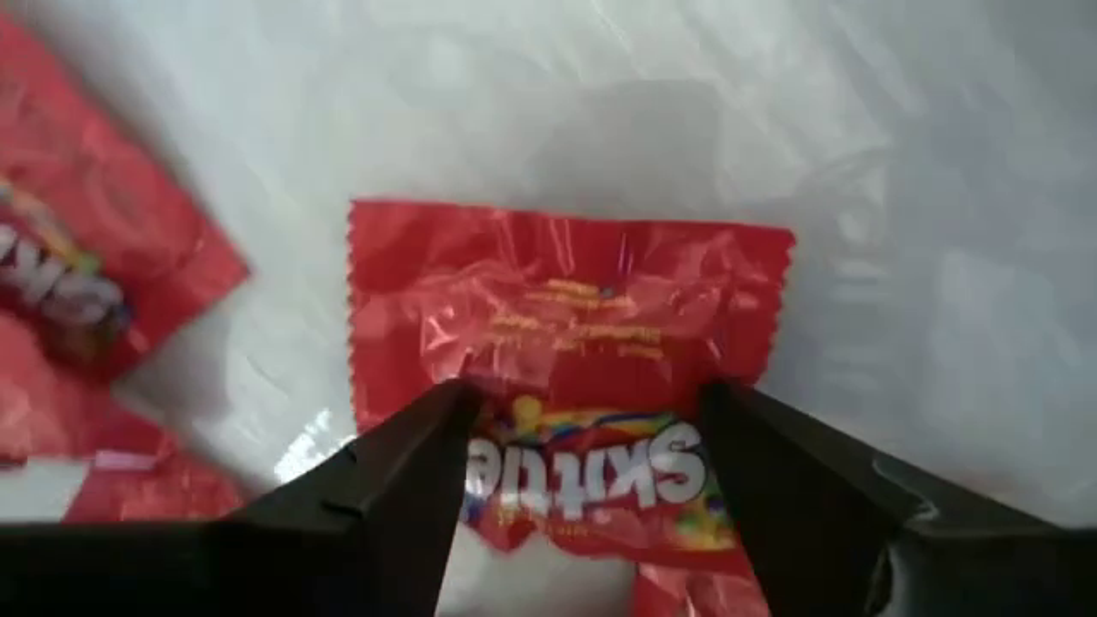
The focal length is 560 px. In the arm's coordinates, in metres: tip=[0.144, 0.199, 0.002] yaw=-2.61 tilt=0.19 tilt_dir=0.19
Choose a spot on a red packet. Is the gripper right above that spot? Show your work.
Red packet: at (585, 314)
Spot straight below the gripper: (600, 404)
Error right in the picture ~ -0.003 m
Error up in the picture ~ 0.019 m
Picture right, in the arm's axes = (cos(yaw), sin(yaw)) = (cos(-2.61), sin(-2.61)) = (-0.862, -0.507)
Picture up, in the arm's axes = (-sin(yaw), cos(yaw)) = (0.507, -0.862)
Move = error right * picture right + error up * picture up = -0.003 * (-0.862, -0.507) + 0.019 * (0.507, -0.862) = (0.012, -0.015) m
Goal = tip + move = (0.144, 0.199) + (0.012, -0.015) = (0.156, 0.184) m
Distance to move = sqrt(0.012**2 + (-0.015)**2) = 0.019 m
Lined up (within 0.02 m)? 0.019 < 0.02, so yes
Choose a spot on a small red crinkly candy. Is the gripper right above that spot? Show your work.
Small red crinkly candy: at (120, 263)
Spot straight below the gripper: (600, 404)
Error right in the picture ~ -0.103 m
Error up in the picture ~ 0.024 m
Picture right, in the arm's axes = (cos(yaw), sin(yaw)) = (cos(-2.61), sin(-2.61)) = (-0.862, -0.507)
Picture up, in the arm's axes = (-sin(yaw), cos(yaw)) = (0.507, -0.862)
Move = error right * picture right + error up * picture up = -0.103 * (-0.862, -0.507) + 0.024 * (0.507, -0.862) = (0.101, 0.032) m
Goal = tip + move = (0.144, 0.199) + (0.101, 0.032) = (0.245, 0.231) m
Distance to move = sqrt(0.101**2 + 0.032**2) = 0.106 m
Lined up (within 0.02 m)? 0.106 >= 0.02, so no
